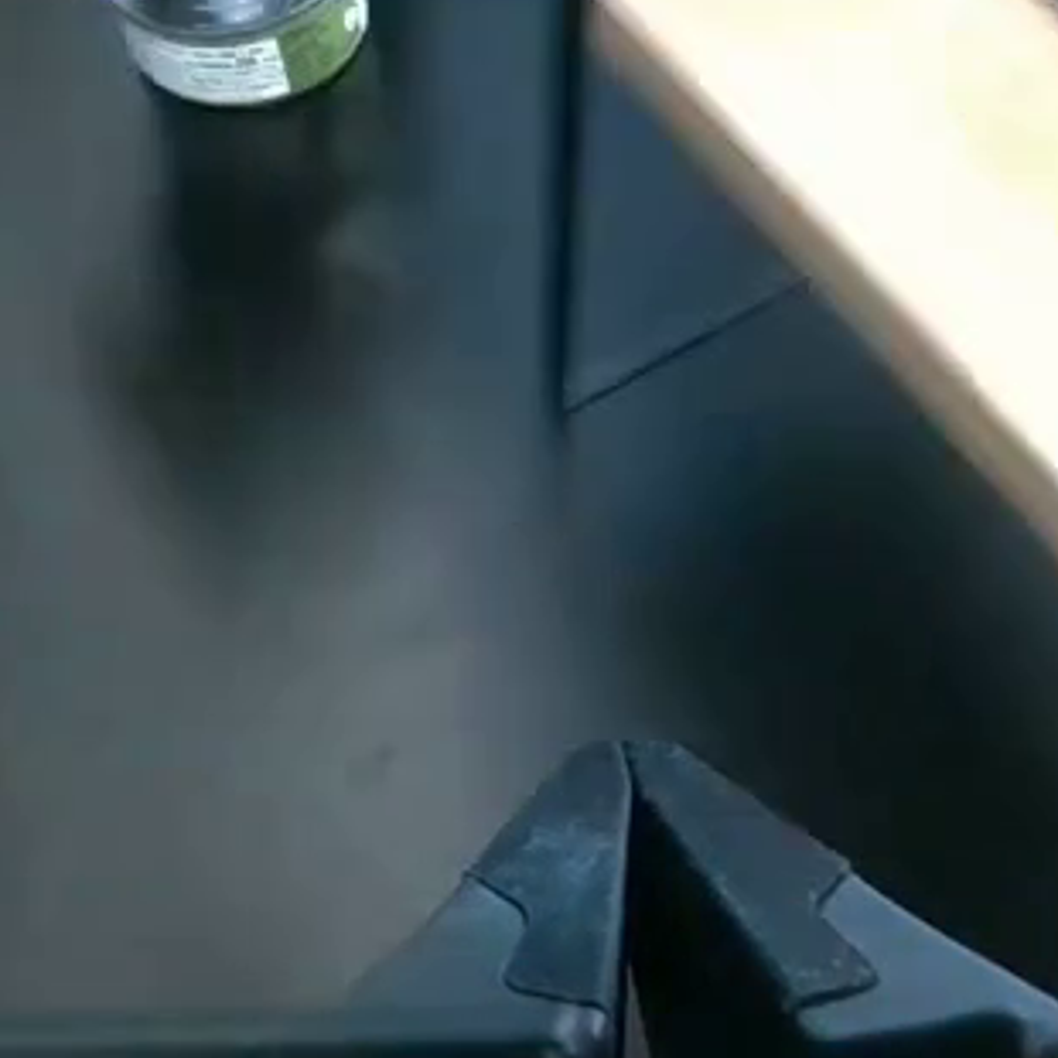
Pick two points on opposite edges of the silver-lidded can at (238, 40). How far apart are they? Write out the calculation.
Real size ~ 7.8 cm
Edges: (127, 40), (363, 40)
Size in the image = 363 - 127 = 236 px
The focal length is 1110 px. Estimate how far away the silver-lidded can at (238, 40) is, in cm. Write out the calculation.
Depth = focal length * real size / size in the image = 1110 * 7.8 / 236 = 36.7 cm
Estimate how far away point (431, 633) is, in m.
0.300
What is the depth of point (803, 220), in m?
0.168
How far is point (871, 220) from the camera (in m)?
0.166
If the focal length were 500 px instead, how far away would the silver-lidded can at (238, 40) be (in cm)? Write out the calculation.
Depth = focal length * real size / size in the image = 500 * 7.8 / 236 = 16.5 cm
